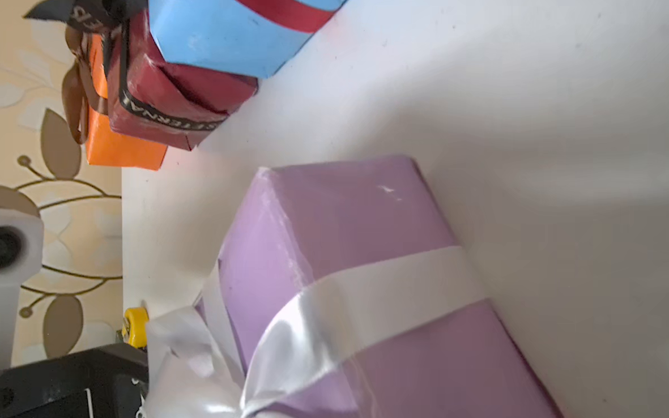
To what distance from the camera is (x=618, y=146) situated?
0.387 feet

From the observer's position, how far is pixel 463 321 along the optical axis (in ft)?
0.420

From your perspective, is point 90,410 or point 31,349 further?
point 31,349

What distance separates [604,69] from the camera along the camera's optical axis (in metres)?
0.123

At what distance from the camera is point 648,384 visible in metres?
0.107

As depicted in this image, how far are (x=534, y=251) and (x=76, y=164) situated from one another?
80.9 centimetres

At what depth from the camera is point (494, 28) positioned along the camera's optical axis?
0.493ft

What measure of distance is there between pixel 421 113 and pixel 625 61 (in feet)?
0.237

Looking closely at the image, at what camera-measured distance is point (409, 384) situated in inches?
4.09

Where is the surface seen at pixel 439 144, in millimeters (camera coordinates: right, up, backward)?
(44, 24, -165)

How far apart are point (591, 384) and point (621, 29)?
0.102 meters

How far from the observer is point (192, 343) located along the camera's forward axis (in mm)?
168

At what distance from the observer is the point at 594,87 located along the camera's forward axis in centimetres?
12.4

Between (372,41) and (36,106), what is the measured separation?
0.736m

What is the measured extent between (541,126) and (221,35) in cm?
17.1

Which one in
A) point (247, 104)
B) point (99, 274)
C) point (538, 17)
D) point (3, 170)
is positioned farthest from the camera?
point (99, 274)

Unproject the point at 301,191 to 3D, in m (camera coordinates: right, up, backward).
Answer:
(-0.012, 0.005, -0.136)

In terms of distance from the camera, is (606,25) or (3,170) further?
(3,170)

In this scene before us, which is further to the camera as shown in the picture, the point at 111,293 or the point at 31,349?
the point at 111,293

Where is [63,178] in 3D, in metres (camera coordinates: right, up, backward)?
(-0.500, 0.049, -0.700)

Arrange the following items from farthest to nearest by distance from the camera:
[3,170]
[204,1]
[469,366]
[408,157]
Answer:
[3,170] → [204,1] → [408,157] → [469,366]

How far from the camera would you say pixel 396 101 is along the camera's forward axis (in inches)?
7.27

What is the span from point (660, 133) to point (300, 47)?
0.190 m
